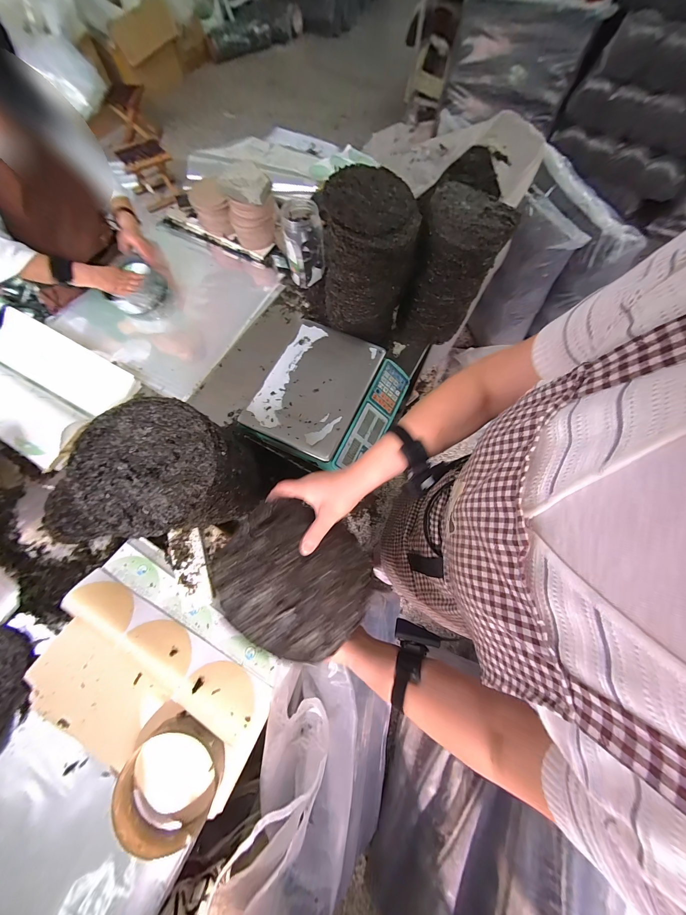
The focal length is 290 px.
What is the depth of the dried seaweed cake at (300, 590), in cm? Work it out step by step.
Endpoints: (237, 528), (357, 629)
Real span ≈ 20.6 cm
Apparent span = √((357 − 237)² + (629 − 528)²) = 157 px
Distance from the camera = focal length × real span / apparent span = 290 × 20.6 / 157 = 38.1 cm
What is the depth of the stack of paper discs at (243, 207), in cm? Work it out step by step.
Endpoints: (238, 163), (265, 250)
Real span ≈ 31.5 cm
Apparent span = √((265 − 238)² + (250 − 163)²) = 91 px
Distance from the camera = focal length × real span / apparent span = 290 × 31.5 / 91 = 100.4 cm
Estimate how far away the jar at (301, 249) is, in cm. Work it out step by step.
Endpoints: (296, 198), (311, 287)
Real span ≈ 29.8 cm
Apparent span = √((311 − 296)² + (287 − 198)²) = 90 px
Distance from the camera = focal length × real span / apparent span = 290 × 29.8 / 90 = 96.0 cm
